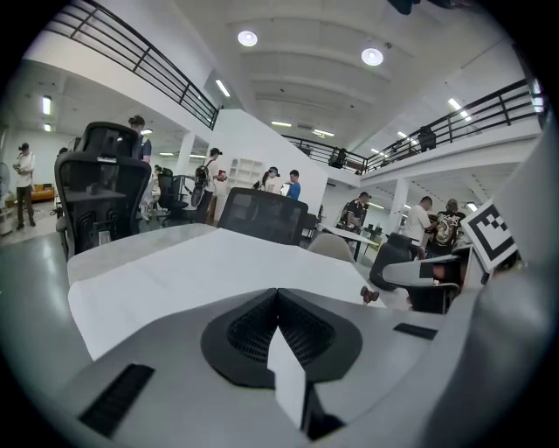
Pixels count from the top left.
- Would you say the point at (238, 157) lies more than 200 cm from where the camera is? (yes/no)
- Yes.
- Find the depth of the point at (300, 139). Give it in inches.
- 171.5 in.
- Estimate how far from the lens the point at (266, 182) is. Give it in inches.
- 95.9 in.
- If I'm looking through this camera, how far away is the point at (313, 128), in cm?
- 531.1 cm.
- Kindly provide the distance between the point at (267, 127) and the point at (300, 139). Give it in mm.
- 1735 mm.
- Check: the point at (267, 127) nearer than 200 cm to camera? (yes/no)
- No.
